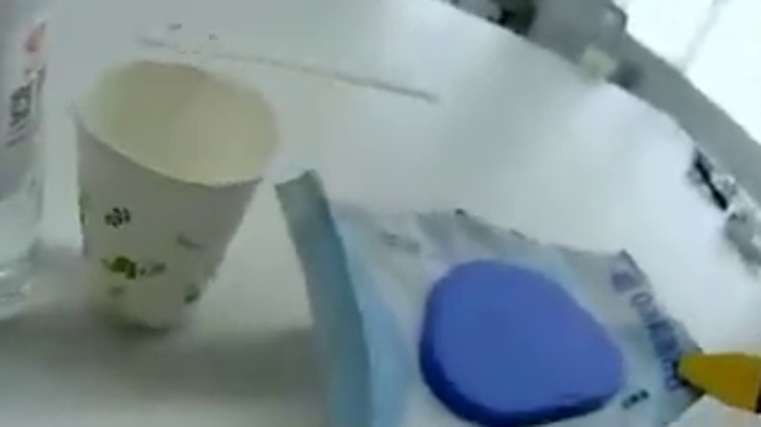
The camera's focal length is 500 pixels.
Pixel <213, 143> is 0.066 m above the tabletop.
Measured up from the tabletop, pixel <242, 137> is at 0.073 m.
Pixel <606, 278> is 0.055 m above the tabletop.
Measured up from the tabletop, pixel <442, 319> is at 0.052 m.
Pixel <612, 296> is 0.053 m above the tabletop.
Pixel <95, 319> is 0.000 m above the tabletop.
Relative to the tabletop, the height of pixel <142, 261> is 0.043 m.
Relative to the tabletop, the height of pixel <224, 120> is 0.073 m.
